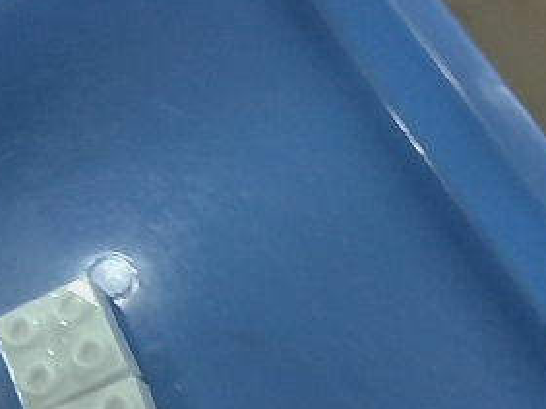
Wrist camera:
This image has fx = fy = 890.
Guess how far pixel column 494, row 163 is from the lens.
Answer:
About 267 mm.
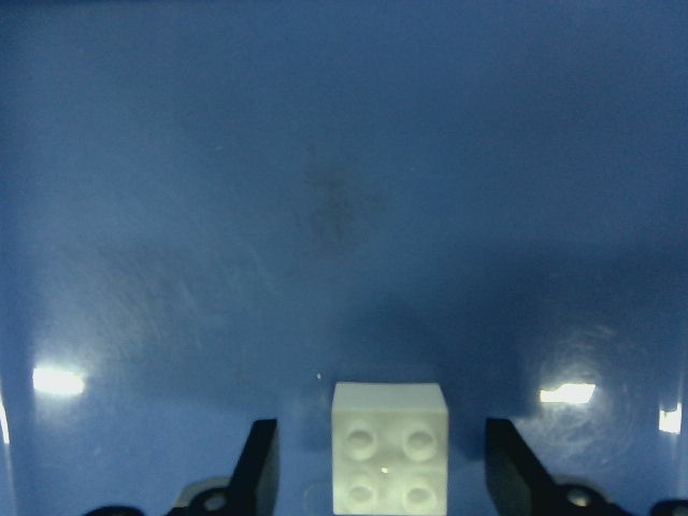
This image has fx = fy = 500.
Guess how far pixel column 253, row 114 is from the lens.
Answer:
About 167 mm.
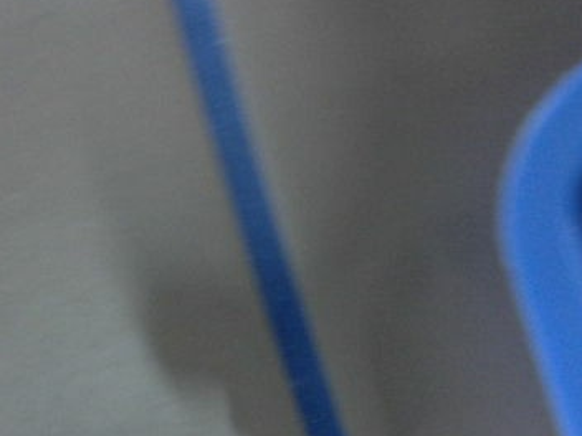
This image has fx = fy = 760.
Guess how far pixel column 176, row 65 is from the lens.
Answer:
About 196 mm.
